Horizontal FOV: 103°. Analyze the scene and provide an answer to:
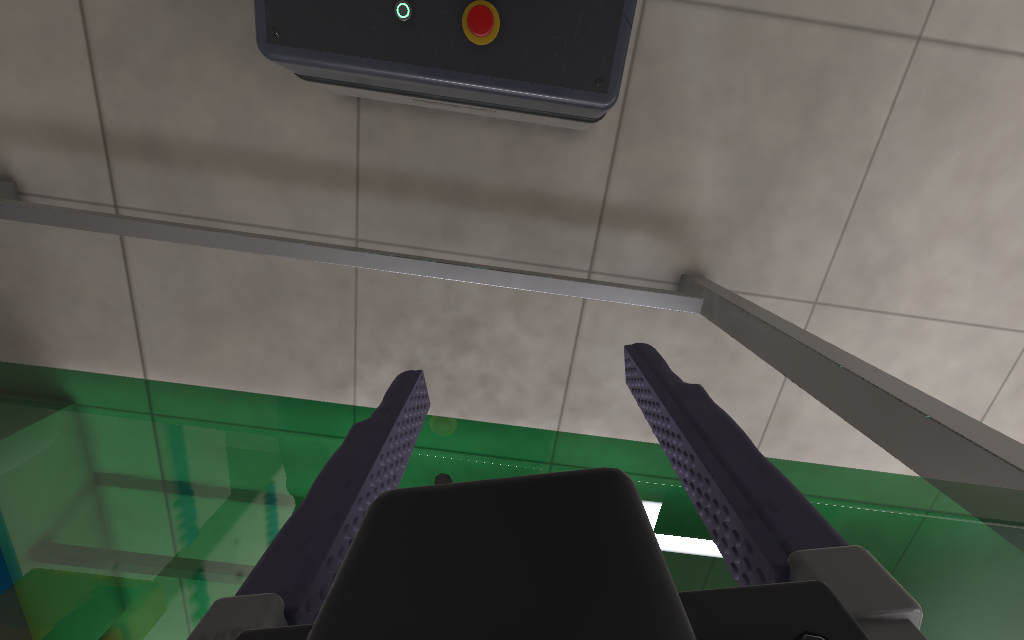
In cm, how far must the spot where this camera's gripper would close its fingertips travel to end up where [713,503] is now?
9.0

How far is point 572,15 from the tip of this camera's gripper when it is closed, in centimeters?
53.6

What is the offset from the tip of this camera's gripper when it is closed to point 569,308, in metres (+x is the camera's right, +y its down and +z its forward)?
(0.122, -0.048, 0.742)

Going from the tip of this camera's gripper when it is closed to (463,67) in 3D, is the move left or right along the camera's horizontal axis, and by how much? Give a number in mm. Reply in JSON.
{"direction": "left", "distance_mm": 68}

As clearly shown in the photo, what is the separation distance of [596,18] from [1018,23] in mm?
832

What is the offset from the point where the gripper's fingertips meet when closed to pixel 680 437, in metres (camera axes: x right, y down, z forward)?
(0.038, 0.008, -0.061)

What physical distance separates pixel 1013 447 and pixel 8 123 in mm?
1535

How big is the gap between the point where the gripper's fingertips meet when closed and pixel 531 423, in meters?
0.87

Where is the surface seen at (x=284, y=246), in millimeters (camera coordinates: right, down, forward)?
(-390, -126, 703)

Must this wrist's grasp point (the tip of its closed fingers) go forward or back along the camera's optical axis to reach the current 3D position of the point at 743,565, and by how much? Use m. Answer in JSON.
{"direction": "back", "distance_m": 0.090}

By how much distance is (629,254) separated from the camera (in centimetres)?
86.8

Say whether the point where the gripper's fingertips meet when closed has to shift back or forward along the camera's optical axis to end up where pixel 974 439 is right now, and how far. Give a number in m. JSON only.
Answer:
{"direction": "forward", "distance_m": 0.152}

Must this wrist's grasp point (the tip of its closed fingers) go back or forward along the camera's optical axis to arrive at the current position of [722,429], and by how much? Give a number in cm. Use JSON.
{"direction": "back", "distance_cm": 6.5}

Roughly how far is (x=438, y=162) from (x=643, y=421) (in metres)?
0.75

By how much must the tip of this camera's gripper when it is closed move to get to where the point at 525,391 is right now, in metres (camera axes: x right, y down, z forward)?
(0.027, 0.148, 0.810)

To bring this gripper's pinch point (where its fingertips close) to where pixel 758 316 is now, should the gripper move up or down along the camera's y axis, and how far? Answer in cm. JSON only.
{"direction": "up", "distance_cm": 2.8}

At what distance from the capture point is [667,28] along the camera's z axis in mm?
736

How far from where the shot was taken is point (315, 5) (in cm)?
51.3

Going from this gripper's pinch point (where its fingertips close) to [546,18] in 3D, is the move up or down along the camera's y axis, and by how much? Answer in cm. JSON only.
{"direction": "up", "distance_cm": 40.1}

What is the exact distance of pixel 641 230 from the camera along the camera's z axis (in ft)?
2.79
